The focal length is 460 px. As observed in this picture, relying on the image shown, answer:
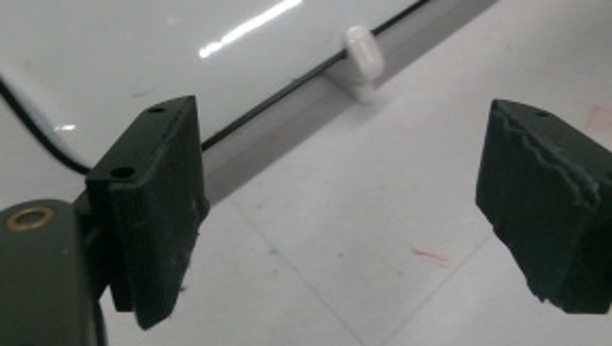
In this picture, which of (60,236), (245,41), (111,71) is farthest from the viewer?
(245,41)

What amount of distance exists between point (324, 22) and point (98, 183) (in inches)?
5.01

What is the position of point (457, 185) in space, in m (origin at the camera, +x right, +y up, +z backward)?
(0.061, -0.005, -0.185)

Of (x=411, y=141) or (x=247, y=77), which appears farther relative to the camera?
(x=411, y=141)

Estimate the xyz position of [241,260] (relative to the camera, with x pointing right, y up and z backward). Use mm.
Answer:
(-24, -32, -169)

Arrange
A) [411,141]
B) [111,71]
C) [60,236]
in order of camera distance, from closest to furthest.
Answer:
[60,236]
[111,71]
[411,141]

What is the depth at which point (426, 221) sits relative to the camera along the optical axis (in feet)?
0.578

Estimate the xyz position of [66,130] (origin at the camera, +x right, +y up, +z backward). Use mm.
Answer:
(-73, 13, -141)

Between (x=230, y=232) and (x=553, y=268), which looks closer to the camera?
(x=553, y=268)

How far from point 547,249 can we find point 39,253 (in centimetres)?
8.7

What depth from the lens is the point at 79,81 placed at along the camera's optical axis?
0.465ft

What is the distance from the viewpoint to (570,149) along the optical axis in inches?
3.35

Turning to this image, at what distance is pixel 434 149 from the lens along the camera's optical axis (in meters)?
0.194

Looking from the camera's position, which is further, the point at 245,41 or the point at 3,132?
the point at 3,132

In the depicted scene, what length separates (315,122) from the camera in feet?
0.662

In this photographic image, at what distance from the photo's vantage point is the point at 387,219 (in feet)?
0.580

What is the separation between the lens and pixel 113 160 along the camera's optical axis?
3.23 inches

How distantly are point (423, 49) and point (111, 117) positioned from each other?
0.489 feet

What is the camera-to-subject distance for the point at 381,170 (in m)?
0.188

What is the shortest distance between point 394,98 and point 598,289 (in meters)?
0.139

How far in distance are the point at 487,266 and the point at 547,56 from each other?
0.119 metres

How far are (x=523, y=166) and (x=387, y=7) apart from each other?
12.3cm

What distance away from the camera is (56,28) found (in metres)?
0.137
